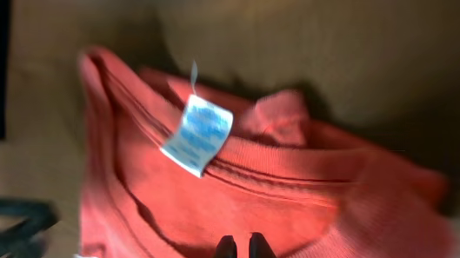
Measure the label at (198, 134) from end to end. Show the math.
Actual size ≈ 3.6 cm
Edges: (181, 166), (215, 105)
Size in the image = √((215 - 181)² + (166 - 105)²) = 70 px
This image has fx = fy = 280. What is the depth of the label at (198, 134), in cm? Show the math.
Depth = focal length × actual size / size in the image = 280 × 3.6 / 70 = 14.4 cm
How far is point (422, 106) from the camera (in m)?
0.115
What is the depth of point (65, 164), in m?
0.294
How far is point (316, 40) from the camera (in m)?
0.138
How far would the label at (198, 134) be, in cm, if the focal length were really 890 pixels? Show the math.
Depth = focal length × actual size / size in the image = 890 × 3.6 / 70 = 45.8 cm
